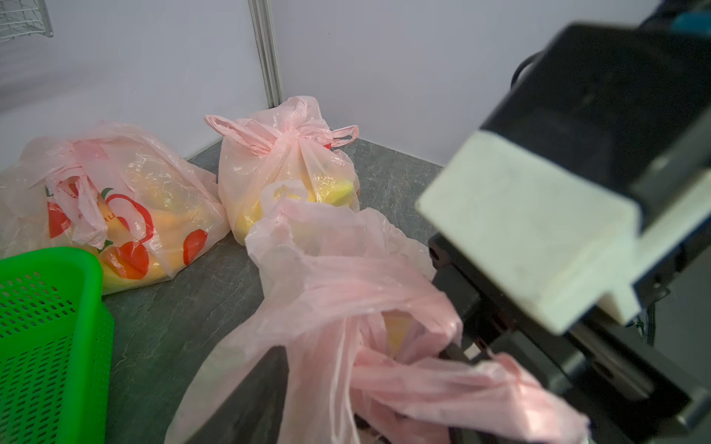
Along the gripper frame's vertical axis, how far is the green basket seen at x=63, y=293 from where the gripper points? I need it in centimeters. 12.0 down
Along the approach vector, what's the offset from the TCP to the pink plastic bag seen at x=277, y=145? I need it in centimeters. 29.2
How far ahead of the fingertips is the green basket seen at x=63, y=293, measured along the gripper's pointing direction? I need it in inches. 6.5
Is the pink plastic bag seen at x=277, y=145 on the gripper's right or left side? left
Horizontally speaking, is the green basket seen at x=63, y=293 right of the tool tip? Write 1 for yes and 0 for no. 0
